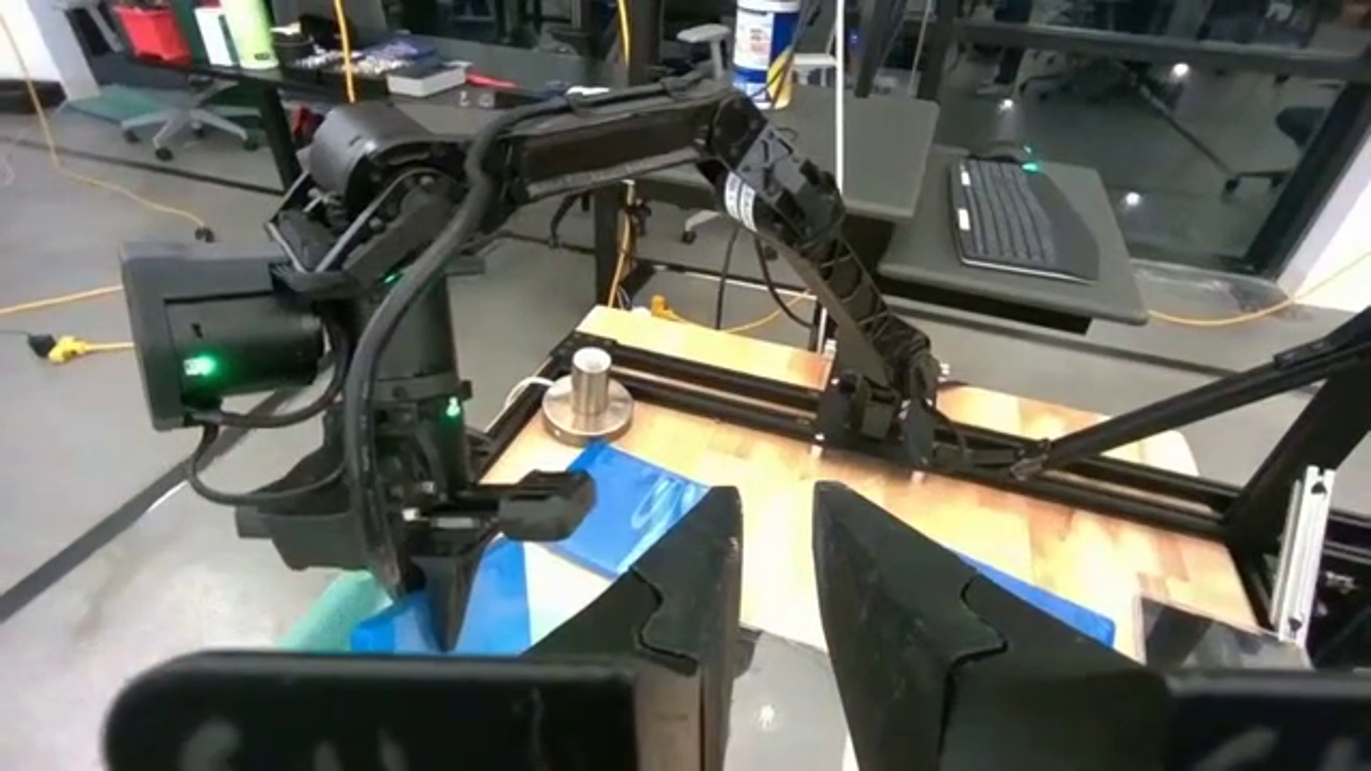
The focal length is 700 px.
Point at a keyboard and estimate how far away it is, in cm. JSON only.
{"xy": [1020, 228], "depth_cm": 108.0}
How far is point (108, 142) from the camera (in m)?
3.774
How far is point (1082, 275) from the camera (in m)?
0.974
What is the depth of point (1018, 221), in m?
1.102
